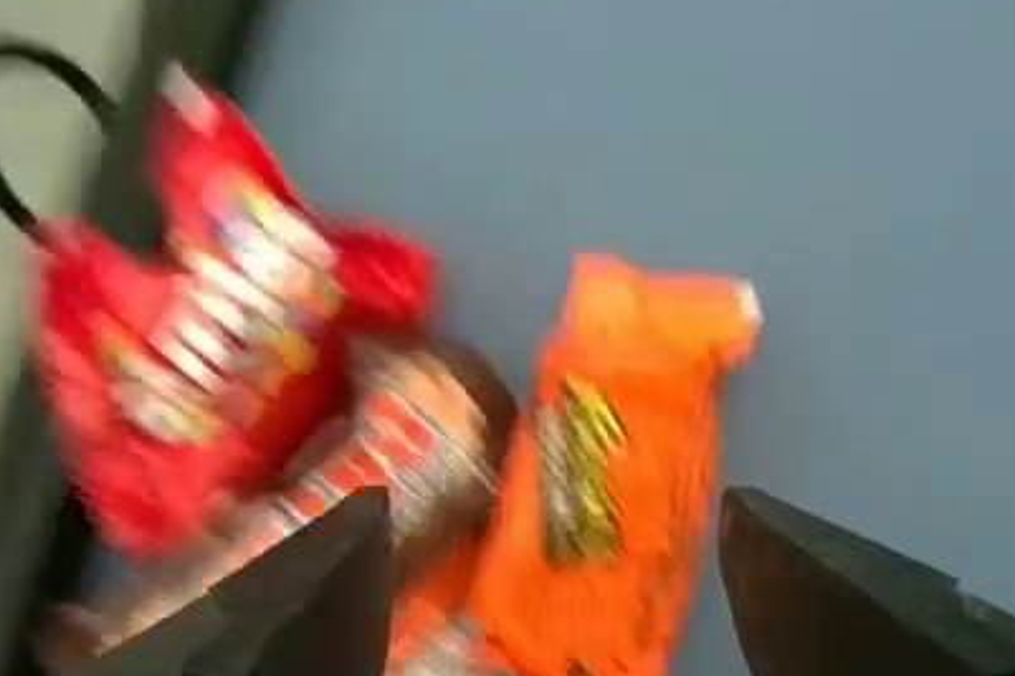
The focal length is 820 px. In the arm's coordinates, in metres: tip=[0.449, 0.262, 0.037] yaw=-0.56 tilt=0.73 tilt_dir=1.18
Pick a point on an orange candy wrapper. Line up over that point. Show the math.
Orange candy wrapper: pixel (596, 538)
Going straight down, the gripper lands at: (576, 557)
Gap right in the image ≈ 0.004 m
Gap up in the image ≈ 0.004 m
Image right, in the arm's axes = (cos(yaw), sin(yaw)) = (cos(-0.56), sin(-0.56)) = (0.847, -0.531)
Image up, in the arm's axes = (-sin(yaw), cos(yaw)) = (0.531, 0.847)
Move = gap right · image right + gap up · image up = 0.004 · (0.847, -0.531) + 0.004 · (0.531, 0.847) = (0.006, 0.001) m
Target = tip + move = (0.449, 0.262) + (0.006, 0.001) = (0.455, 0.263) m
Distance to move = √(0.006² + 0.001²) = 0.006 m
Lined up to begin with (within 0.02 m)? 0.006 < 0.02, so yes
